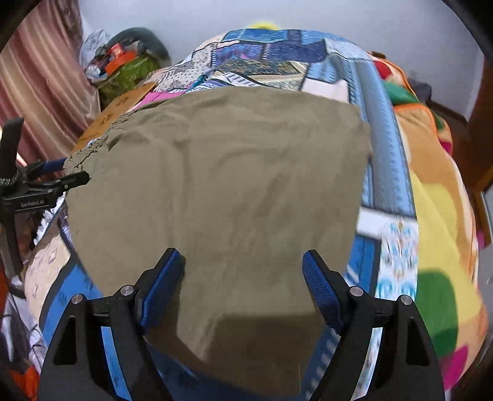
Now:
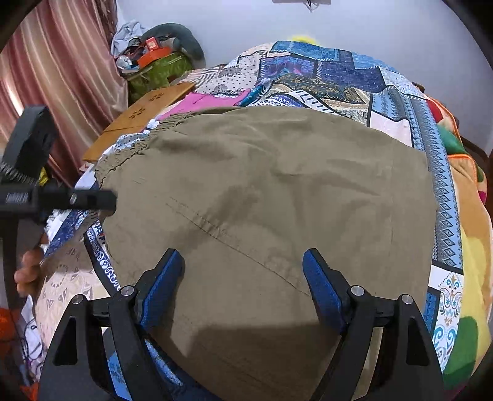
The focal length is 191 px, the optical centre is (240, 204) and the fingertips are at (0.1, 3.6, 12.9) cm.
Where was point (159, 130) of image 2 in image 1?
[110, 129]
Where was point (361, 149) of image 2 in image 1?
[278, 111]
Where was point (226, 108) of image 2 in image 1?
[162, 101]
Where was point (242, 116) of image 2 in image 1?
[171, 105]
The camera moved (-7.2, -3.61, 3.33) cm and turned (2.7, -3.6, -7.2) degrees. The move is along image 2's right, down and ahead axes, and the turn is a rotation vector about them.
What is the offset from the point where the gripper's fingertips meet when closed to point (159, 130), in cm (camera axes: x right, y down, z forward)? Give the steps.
In image 1: (110, 129)
Lens distortion: too large to triangulate
Depth ≈ 21.5 cm
Right of the camera ≈ -10.4 cm
Down from the camera ≈ -9.5 cm
From the fingertips = (right, down, depth) − fingertips = (-10.4, -9.5, 21.5) − (0.1, 3.6, 12.9) = (-10.5, -13.1, 8.6) cm
Between the fingers? no
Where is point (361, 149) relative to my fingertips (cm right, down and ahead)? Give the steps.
In image 1: (278, 111)
Lens distortion: too large to triangulate
Depth ≈ 17.7 cm
Right of the camera ≈ 13.6 cm
Down from the camera ≈ -6.2 cm
From the fingertips = (right, down, depth) − fingertips = (13.6, -6.2, 17.7) − (0.1, 3.6, 12.9) = (13.5, -9.8, 4.8) cm
Between the fingers? no
